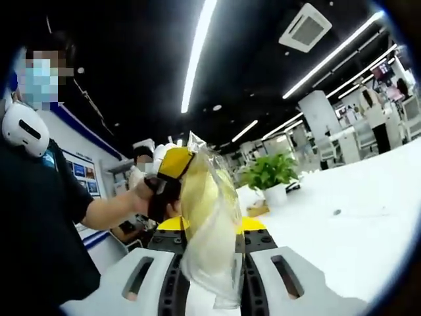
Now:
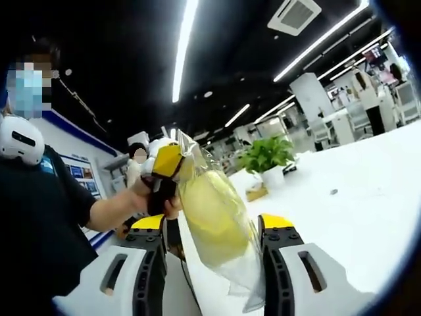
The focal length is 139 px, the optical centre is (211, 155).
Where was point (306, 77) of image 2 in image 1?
[315, 94]
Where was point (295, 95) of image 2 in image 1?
[303, 112]
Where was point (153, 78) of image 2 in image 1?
[164, 86]
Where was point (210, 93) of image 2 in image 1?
[219, 107]
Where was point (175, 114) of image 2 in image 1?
[183, 124]
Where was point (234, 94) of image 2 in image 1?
[243, 109]
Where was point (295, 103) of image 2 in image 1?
[302, 120]
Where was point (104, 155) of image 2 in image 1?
[108, 158]
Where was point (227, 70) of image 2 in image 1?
[237, 85]
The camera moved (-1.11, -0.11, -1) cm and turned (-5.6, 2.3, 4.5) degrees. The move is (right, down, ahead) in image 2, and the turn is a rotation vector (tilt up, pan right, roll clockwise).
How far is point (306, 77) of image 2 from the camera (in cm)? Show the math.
Same point in image 1: (315, 94)
Lens distortion: too large to triangulate
Depth by eye ≈ 377.7 cm
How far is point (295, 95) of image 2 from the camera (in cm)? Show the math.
Same point in image 1: (303, 112)
Lens distortion: too large to triangulate
Depth by eye ≈ 436.6 cm
